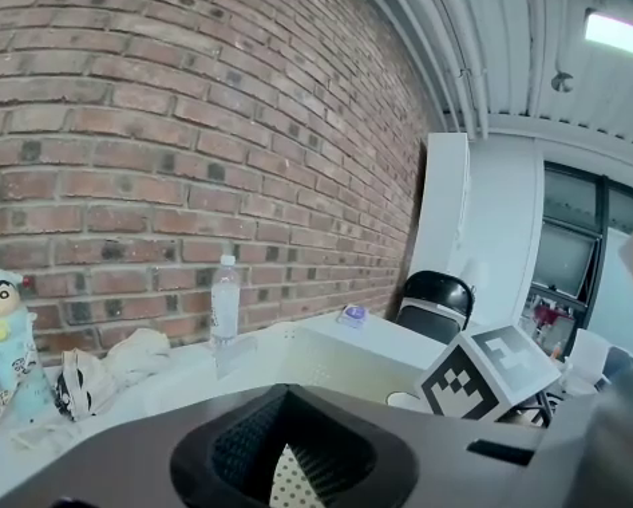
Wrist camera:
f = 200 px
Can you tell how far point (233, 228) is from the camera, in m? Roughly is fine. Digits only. 0.45
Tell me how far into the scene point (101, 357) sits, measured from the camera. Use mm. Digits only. 233
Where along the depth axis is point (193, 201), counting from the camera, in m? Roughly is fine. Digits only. 0.37
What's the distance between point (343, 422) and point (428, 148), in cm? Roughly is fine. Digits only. 168
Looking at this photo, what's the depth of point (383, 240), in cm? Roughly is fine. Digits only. 108
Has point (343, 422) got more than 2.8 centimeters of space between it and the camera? Yes.
